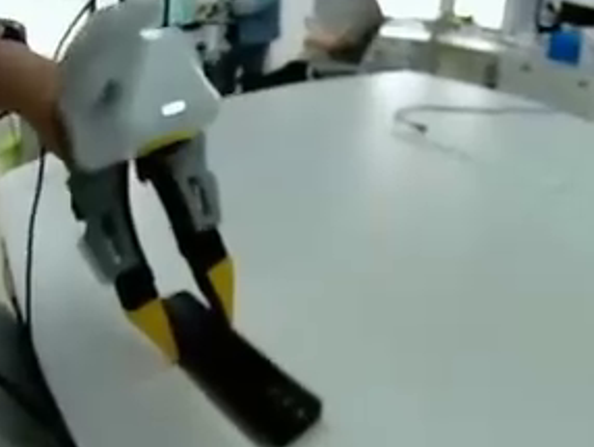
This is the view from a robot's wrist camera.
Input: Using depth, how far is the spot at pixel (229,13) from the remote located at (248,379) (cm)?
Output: Estimated: 245.2 centimetres.
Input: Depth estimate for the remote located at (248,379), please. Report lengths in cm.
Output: That's 24.6 centimetres.
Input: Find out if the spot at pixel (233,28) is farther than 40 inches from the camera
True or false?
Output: True
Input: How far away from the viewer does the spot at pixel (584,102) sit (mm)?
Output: Roughly 2012 millimetres from the viewpoint.
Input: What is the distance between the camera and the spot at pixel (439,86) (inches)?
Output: 41.7 inches from the camera.
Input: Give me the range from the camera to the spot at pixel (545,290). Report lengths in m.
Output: That's 0.314 metres.
